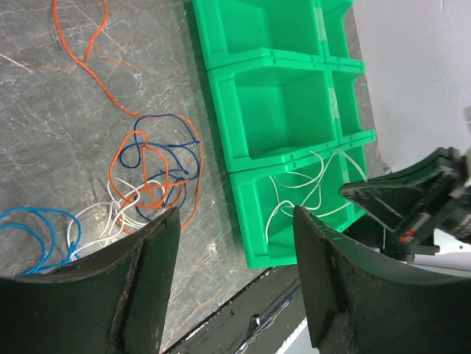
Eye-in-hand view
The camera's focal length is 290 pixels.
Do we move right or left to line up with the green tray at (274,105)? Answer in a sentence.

In this image, the green tray at (274,105) sits on the gripper's right.

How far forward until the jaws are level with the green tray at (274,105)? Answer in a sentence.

Depth-wise, along the approach, the green tray at (274,105) lies in front of the fingers by 0.293 m.

